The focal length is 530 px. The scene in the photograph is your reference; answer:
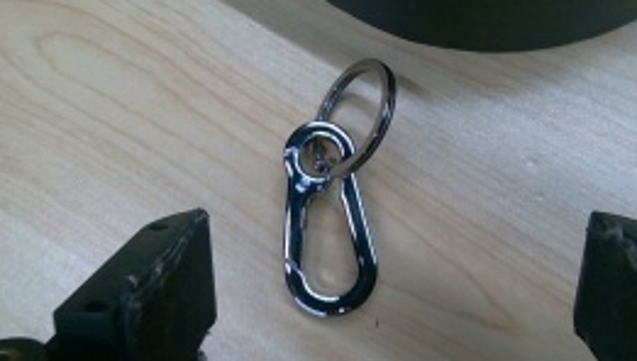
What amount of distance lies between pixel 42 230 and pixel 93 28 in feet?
0.193

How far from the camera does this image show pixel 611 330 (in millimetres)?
83

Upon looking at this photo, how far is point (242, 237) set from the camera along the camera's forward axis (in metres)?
0.140

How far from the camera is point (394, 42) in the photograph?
0.472 feet

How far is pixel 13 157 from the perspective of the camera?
0.509 ft

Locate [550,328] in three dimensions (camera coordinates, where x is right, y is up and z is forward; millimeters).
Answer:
(57, -36, 124)

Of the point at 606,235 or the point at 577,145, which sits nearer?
the point at 606,235

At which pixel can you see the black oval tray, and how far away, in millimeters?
(496, 15), 119 millimeters

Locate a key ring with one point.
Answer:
(362, 98)

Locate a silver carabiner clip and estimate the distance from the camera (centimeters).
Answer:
[328,218], 13.8 centimeters

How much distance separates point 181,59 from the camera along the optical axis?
15.3cm

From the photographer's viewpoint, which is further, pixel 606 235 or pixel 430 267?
pixel 430 267

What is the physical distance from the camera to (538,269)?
0.417 feet

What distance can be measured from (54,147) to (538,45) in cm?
13.3

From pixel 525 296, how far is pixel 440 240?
0.025 metres

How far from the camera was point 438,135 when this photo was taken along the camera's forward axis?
0.137 meters

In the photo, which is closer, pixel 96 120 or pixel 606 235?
pixel 606 235

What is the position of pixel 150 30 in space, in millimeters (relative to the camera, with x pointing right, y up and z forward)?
(-47, 42, 156)

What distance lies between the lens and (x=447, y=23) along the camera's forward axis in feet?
0.417
